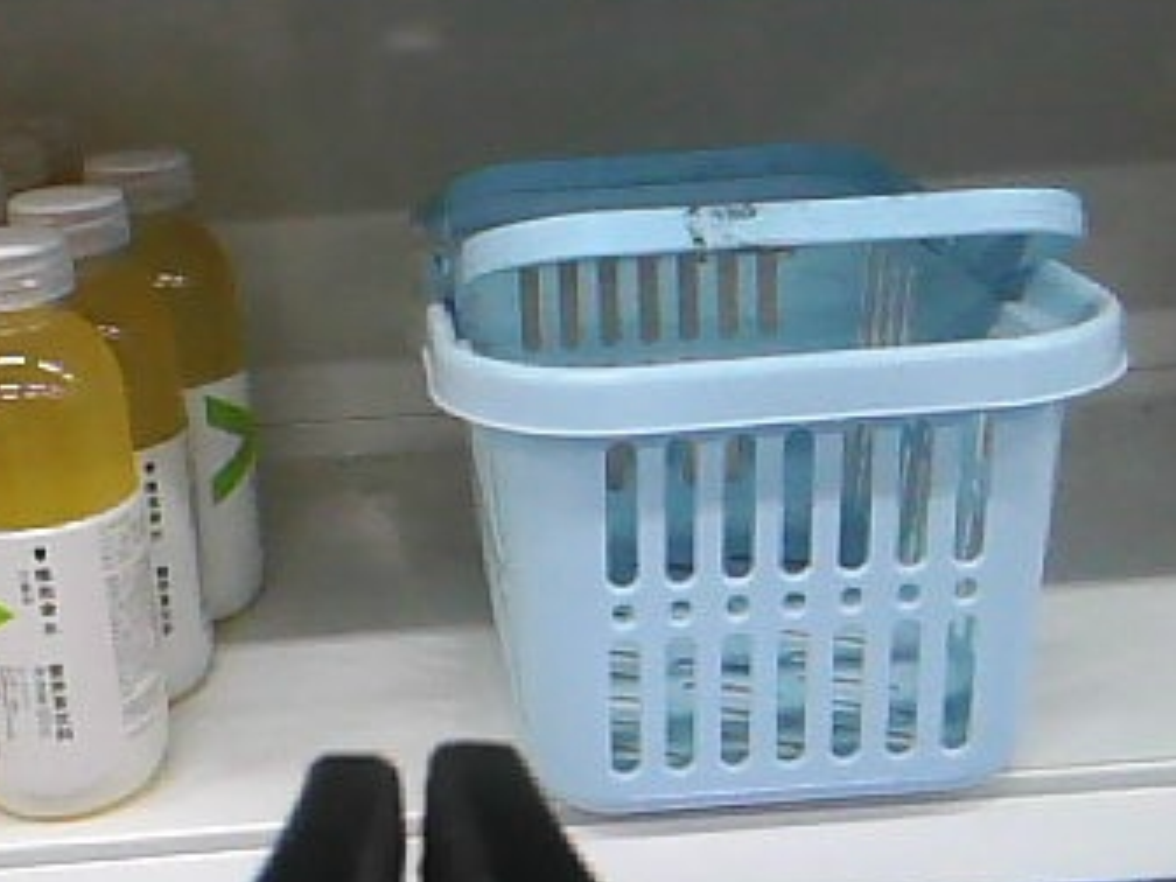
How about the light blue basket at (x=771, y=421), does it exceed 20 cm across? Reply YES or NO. NO
